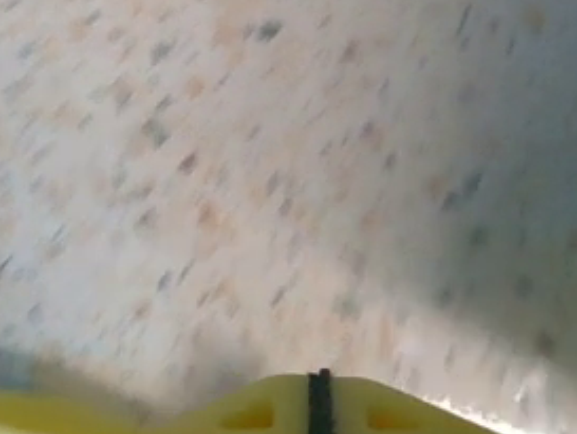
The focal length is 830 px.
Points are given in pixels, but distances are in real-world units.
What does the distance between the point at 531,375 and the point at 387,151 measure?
0.03 metres

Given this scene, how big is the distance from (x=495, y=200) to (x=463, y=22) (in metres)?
0.02

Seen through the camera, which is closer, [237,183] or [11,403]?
[237,183]

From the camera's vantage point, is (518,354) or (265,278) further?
(265,278)

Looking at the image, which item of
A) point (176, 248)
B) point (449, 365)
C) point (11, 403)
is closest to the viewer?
point (449, 365)

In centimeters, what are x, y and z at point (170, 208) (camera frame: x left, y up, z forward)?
(1.8, 0.2, 13.2)

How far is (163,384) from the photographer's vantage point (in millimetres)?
145

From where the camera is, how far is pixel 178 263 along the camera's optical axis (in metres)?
0.13

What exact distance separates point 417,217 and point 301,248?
20 mm

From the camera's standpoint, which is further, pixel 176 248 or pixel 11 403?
pixel 11 403

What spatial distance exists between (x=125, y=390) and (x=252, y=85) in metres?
0.07

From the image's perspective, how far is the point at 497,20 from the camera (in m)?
0.09

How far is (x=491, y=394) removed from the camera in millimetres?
107

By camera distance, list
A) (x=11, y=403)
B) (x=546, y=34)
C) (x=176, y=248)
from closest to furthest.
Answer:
1. (x=546, y=34)
2. (x=176, y=248)
3. (x=11, y=403)

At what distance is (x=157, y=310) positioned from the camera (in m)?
0.14

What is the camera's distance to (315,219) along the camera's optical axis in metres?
0.12

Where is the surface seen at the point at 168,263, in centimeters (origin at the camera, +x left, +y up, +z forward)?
(1.9, -0.7, 13.6)

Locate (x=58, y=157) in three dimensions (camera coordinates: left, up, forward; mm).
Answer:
(40, 10, 145)

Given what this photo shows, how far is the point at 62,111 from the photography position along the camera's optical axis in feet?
0.46

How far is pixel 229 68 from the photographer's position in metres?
0.12

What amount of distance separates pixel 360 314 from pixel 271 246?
16 mm

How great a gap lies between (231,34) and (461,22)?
35 mm

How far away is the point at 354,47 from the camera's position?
0.337 feet
